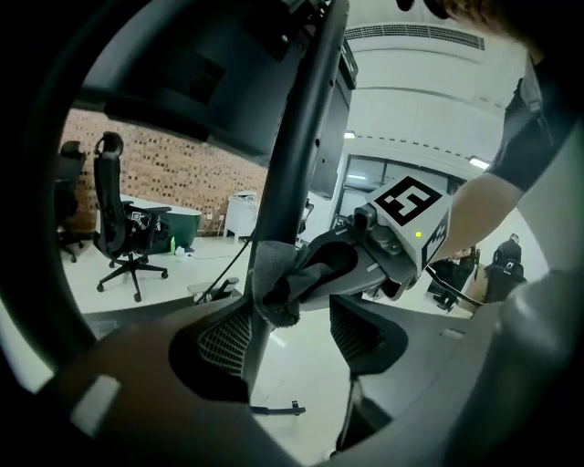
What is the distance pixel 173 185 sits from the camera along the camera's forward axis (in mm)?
1662

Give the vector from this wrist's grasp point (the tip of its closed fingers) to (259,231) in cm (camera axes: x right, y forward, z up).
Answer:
(-4.2, 3.7, 5.4)

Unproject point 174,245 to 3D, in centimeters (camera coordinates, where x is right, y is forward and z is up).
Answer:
(-149.0, 145.2, -17.9)

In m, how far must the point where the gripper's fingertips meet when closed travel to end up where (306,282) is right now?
0.013

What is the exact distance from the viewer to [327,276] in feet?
0.419

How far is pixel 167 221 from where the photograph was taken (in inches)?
39.87

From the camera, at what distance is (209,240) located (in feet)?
7.450

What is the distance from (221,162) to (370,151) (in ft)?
11.146

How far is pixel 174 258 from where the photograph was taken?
137.2cm

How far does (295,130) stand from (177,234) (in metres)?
2.012

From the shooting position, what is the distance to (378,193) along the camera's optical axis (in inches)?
5.57

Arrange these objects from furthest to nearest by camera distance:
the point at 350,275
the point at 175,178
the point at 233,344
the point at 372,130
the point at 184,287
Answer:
the point at 372,130 > the point at 175,178 > the point at 184,287 > the point at 350,275 > the point at 233,344

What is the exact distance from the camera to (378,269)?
0.380 feet

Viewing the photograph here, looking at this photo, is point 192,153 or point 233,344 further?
point 192,153

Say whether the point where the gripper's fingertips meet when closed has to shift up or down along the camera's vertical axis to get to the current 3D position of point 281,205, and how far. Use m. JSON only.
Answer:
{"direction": "up", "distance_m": 0.080}

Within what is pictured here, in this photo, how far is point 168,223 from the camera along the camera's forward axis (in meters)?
1.021

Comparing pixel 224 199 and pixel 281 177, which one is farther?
pixel 224 199

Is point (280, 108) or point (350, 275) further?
point (280, 108)

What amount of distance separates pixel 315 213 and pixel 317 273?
11.480 feet

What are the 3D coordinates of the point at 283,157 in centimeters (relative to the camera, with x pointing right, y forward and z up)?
(-0.8, 13.2, 7.7)

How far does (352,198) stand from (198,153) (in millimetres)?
3473

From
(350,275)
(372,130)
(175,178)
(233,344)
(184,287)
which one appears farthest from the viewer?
(372,130)

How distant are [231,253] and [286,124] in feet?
7.083

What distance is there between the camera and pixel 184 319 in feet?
0.156

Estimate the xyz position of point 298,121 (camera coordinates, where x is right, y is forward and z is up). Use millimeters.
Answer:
(8, 125, 119)

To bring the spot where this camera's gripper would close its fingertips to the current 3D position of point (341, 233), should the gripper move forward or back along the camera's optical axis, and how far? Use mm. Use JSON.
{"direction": "forward", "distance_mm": 51}

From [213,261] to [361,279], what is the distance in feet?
6.171
